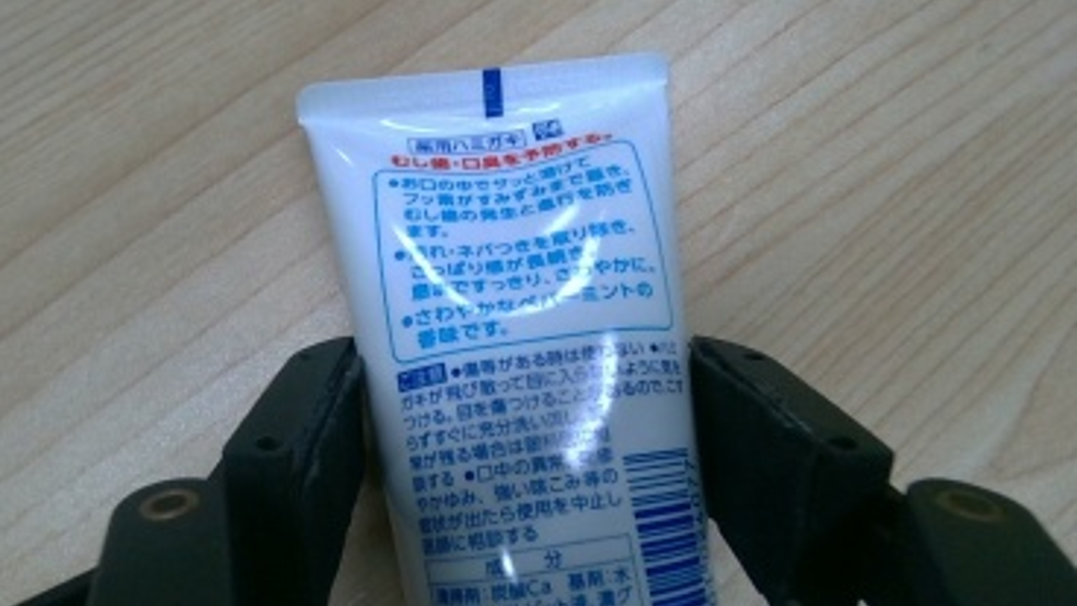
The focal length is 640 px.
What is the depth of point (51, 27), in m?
0.11
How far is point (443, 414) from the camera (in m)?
0.09
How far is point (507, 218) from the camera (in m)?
0.09
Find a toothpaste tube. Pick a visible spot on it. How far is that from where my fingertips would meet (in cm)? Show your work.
Where the fingertips would meet: pixel (514, 384), depth ≈ 11.2 cm
Toothpaste tube: pixel (525, 361), depth ≈ 8.4 cm
Ahead = object depth − fingertip depth = 8.4 − 11.2 = -2.8 cm
Right of the fingertips ≈ -0.1 cm
Down from the fingertips ≈ -0.5 cm
Total distance = √(ahead² + right² + down²) = √((-2.8)² + (-0.1)² + (-0.5)²) = 2.8 cm
